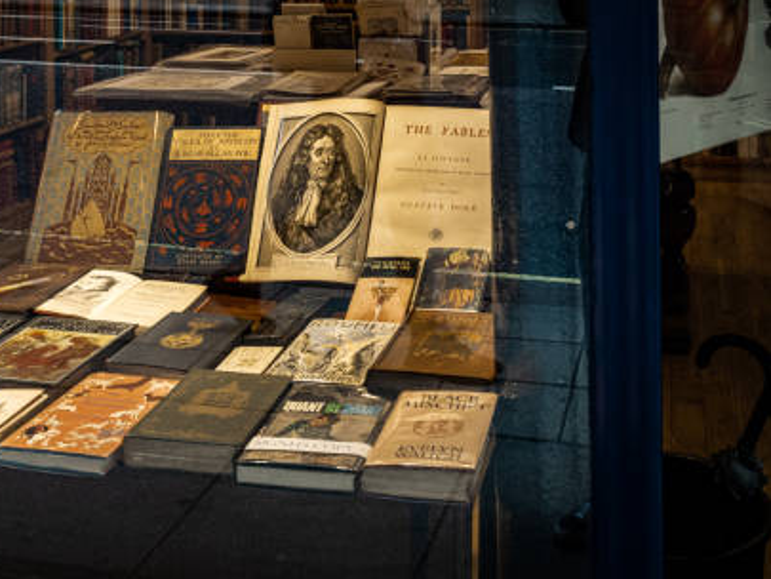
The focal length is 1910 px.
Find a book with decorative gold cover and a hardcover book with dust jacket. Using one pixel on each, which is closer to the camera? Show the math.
Book with decorative gold cover: pixel (84, 423), depth ≈ 248.1 cm
Hardcover book with dust jacket: pixel (98, 189), depth ≈ 285.5 cm
Compare the depths: 248.1 < 285.5
Closer: book with decorative gold cover
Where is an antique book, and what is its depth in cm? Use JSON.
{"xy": [315, 191], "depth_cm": 271.1}
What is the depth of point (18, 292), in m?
2.811
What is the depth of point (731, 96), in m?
2.255
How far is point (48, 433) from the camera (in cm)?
247.3
